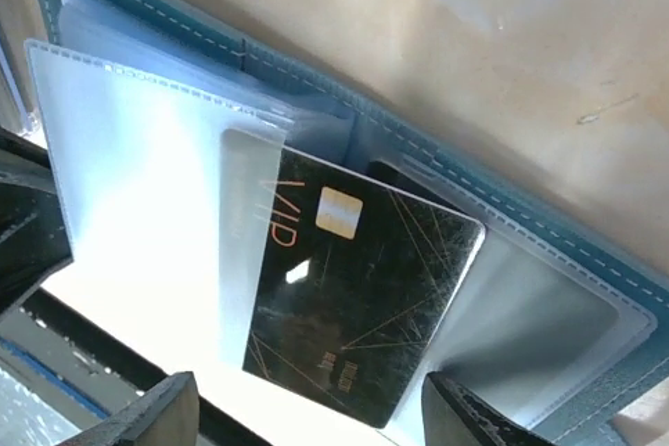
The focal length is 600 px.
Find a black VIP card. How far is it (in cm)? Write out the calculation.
Position in the image: (367, 250)
Endpoints: (263, 254), (435, 327)
Size in pixels = √((435 − 263)² + (327 − 254)²) = 187 px
Physical size ≈ 4.2 cm
Depth = focal length × physical size / size in pixels = 600 × 4.2 / 187 = 13.5 cm
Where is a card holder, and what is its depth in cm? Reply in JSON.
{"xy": [576, 378], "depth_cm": 12.6}
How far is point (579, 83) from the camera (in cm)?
9.1
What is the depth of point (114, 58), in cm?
12.3
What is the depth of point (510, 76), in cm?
9.6
